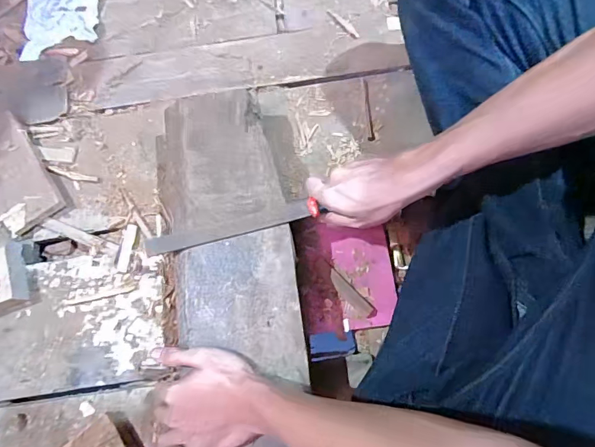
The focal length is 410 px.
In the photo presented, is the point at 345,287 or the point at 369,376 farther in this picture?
the point at 345,287

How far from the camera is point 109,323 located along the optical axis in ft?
1.856

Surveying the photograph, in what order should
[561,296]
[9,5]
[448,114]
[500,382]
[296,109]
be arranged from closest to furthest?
[500,382] → [561,296] → [448,114] → [296,109] → [9,5]

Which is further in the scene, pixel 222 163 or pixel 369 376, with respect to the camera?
pixel 222 163

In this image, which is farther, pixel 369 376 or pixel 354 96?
pixel 354 96

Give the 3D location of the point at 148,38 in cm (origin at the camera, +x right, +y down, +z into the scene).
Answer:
(-23.7, -29.6, 67.1)

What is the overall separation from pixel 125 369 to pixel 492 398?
441 mm

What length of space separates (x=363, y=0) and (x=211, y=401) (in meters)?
0.628

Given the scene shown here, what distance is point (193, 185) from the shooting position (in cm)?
51.9

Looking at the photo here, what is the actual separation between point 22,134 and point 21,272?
8.27 inches

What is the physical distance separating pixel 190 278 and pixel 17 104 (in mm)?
435

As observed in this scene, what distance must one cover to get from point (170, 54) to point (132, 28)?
0.084 metres

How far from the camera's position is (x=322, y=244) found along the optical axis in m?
0.574

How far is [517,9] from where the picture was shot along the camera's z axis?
406 mm

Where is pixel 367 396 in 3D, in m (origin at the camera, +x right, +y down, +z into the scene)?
(0.068, 0.166, 0.396)

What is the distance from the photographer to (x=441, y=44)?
44.3 centimetres

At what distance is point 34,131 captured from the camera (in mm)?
640

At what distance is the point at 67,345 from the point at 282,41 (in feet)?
1.770

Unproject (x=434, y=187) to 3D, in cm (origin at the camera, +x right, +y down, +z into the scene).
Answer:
(13.1, -3.5, 39.3)

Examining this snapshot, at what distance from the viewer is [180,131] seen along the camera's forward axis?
538mm

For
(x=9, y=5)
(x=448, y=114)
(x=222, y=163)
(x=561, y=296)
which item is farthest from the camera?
(x=9, y=5)

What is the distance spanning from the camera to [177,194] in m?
0.520

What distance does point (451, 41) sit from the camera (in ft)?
1.423
